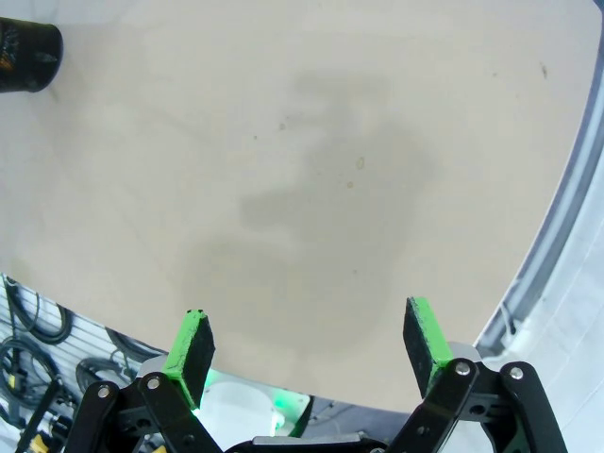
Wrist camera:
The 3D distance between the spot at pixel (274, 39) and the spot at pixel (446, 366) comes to 28 cm.
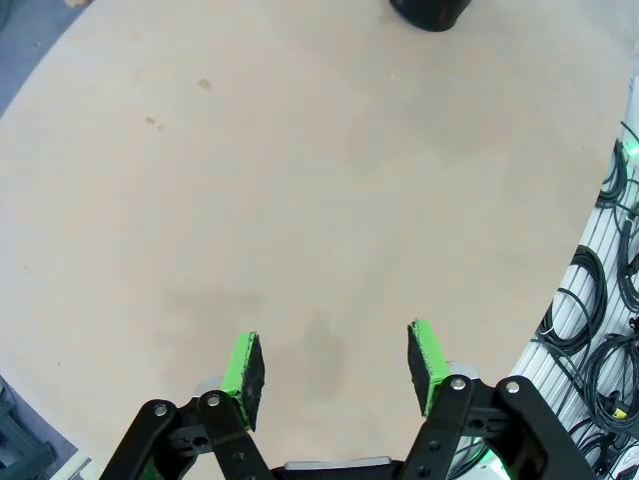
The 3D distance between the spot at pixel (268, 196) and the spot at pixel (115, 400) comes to 23 cm.
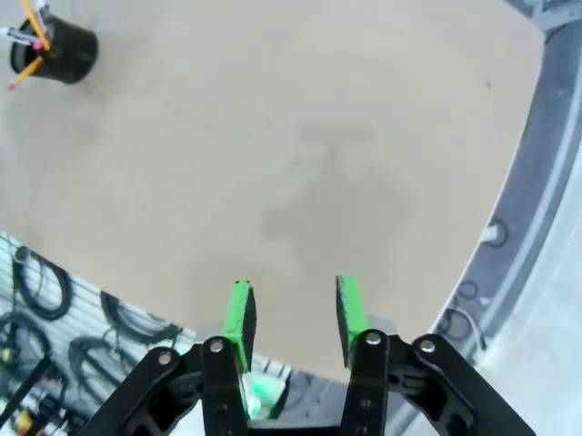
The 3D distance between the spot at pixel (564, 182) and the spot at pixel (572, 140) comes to 24 cm.
